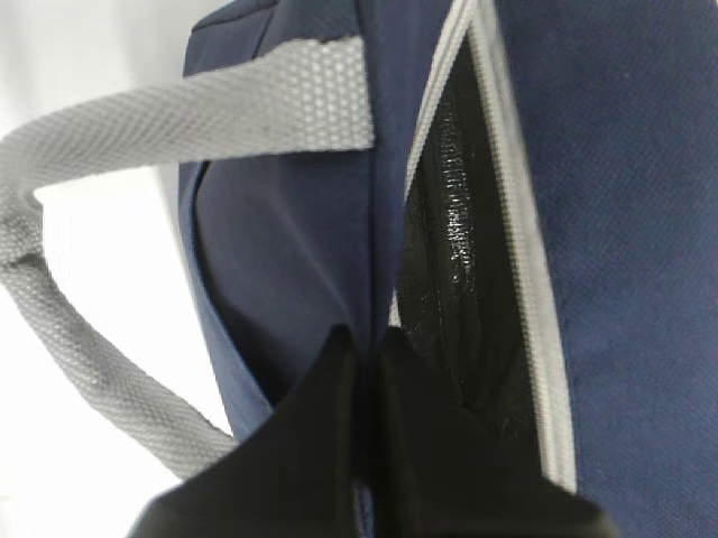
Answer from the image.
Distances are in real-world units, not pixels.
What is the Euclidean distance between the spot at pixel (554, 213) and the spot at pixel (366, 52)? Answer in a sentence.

The spot at pixel (366, 52) lies at a distance from the spot at pixel (554, 213) of about 4.9 cm.

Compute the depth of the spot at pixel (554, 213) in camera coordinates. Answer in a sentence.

The estimated depth of the spot at pixel (554, 213) from the camera is 10.9 cm.

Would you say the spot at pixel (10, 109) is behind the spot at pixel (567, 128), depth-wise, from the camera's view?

yes

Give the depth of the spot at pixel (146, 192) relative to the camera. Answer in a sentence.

The spot at pixel (146, 192) is at a depth of 31.6 cm.

